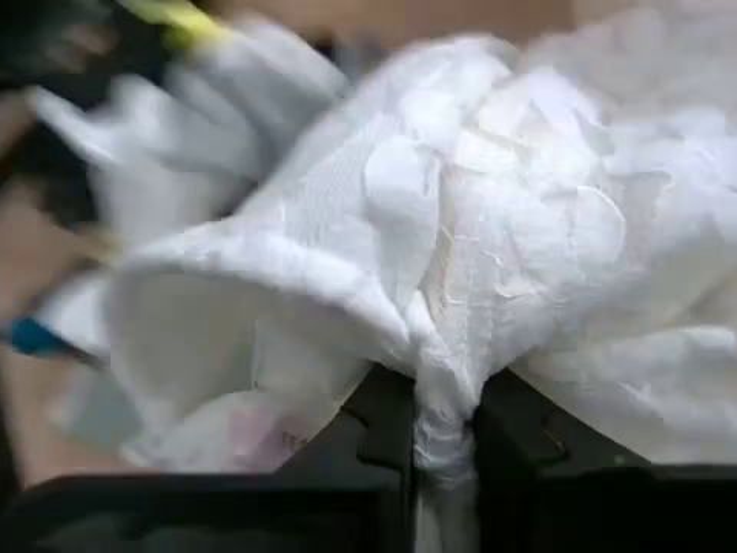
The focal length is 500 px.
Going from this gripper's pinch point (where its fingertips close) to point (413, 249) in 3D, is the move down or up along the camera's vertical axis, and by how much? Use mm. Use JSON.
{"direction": "up", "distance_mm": 23}

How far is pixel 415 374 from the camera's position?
84 mm

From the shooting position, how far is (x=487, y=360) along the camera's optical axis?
0.271 ft

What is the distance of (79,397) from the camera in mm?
392

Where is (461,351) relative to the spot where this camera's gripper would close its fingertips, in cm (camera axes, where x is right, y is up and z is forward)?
(0.0, 0.6, -2.8)

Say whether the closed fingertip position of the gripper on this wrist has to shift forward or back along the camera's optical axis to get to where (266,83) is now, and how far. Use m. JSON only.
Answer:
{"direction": "forward", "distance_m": 0.200}

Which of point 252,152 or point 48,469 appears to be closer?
point 252,152

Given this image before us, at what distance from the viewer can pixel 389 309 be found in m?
0.086

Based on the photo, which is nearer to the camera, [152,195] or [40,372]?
[152,195]

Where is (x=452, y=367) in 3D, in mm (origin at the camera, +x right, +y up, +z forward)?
(13, -14, 78)

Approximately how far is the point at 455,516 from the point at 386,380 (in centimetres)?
2.5

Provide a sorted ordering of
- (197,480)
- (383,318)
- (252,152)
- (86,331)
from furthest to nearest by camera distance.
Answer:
(86,331), (252,152), (383,318), (197,480)

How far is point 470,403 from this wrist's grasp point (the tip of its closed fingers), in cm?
3.1

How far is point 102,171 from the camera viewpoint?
0.337 metres

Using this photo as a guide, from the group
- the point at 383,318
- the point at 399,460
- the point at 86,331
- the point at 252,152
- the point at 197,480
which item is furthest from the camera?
the point at 86,331

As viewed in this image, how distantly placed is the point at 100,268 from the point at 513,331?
0.413 metres

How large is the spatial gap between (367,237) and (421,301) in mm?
17

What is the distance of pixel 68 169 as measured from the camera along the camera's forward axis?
0.424 meters

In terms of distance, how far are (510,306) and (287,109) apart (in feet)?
0.824

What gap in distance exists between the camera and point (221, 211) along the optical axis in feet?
1.073

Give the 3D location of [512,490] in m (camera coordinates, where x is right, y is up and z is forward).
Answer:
(0.019, -0.028, 0.063)

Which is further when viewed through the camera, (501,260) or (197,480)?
(501,260)

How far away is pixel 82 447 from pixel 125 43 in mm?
318

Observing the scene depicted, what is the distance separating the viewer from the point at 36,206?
1.808 ft

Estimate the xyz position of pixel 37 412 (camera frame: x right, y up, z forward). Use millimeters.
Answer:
(-267, -110, 408)

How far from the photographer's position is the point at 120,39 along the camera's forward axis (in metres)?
0.414

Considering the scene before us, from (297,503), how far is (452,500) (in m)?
0.053
